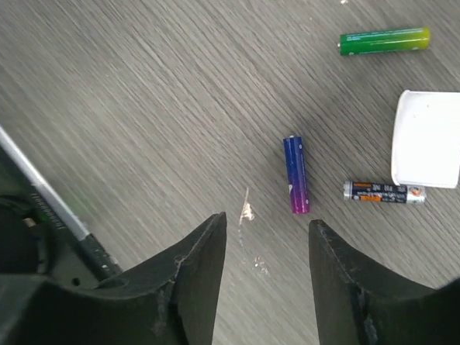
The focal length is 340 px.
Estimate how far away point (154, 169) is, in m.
0.214
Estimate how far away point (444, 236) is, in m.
0.183
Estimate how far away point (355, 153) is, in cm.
18.6
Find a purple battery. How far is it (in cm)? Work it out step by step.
Position in the image: (295, 174)
Edges: (292, 135), (301, 213)
Apparent size = sqrt((301 - 292)**2 + (213 - 135)**2) = 79 px
Real size ~ 4.4 cm
Depth = focal length * real size / apparent size = 340 * 4.4 / 79 = 18.9 cm
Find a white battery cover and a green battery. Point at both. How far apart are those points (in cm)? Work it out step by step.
White battery cover: pixel (431, 137), depth ~ 17.4 cm
Green battery: pixel (385, 40), depth ~ 16.6 cm
Offset in the image plane ~ 5.4 cm
Depth offset = 17.4 - 16.6 = 0.8 cm
Total distance = sqrt(offset in the image plane**2 + depth offset**2) = sqrt(5.4**2 + 0.8**2) = 5.5 cm
